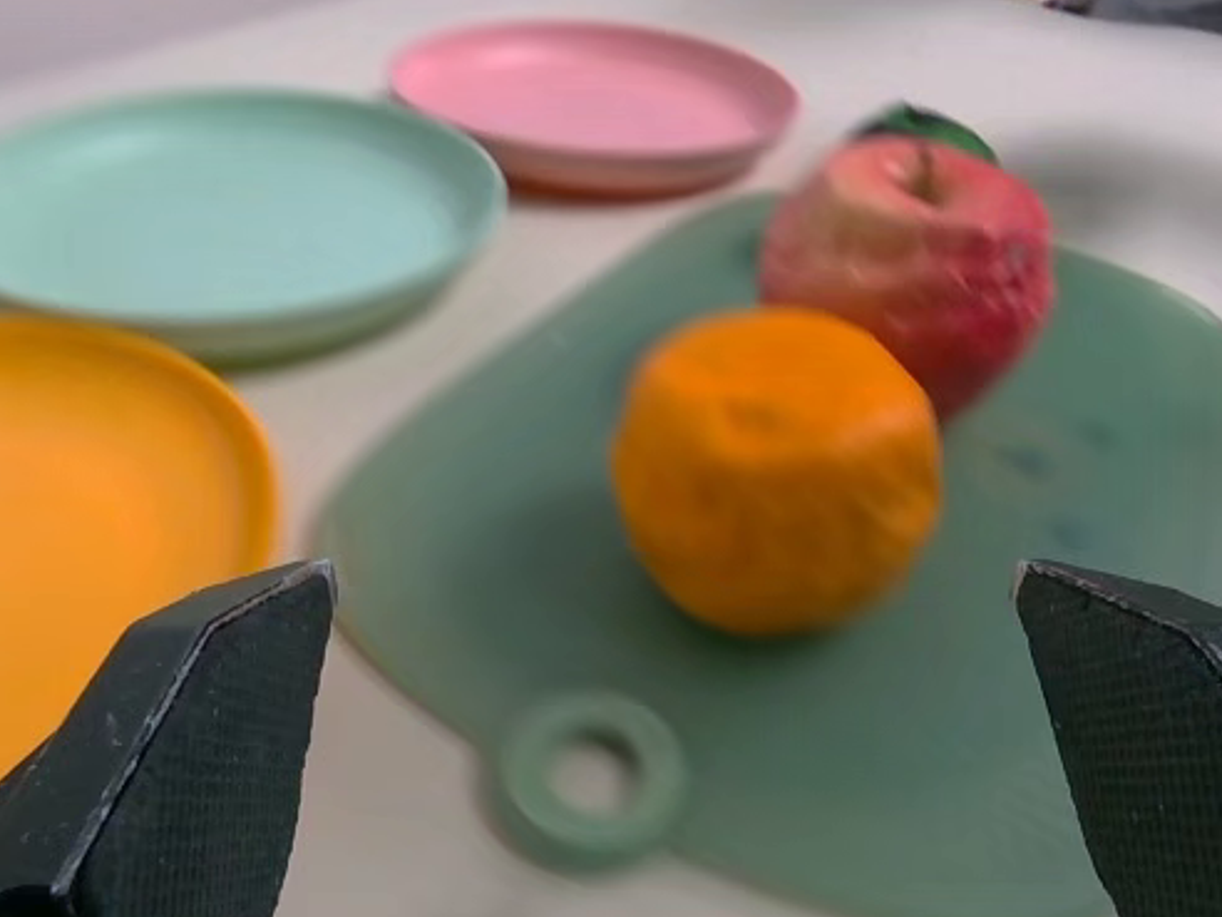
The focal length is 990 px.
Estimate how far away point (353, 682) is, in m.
0.203
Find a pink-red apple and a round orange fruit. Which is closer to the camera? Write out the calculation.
Pink-red apple: pixel (910, 239), depth ≈ 23.5 cm
Round orange fruit: pixel (776, 443), depth ≈ 18.2 cm
Comparison: 18.2 < 23.5
Answer: round orange fruit
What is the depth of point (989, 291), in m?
0.237
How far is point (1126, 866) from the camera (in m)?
0.081
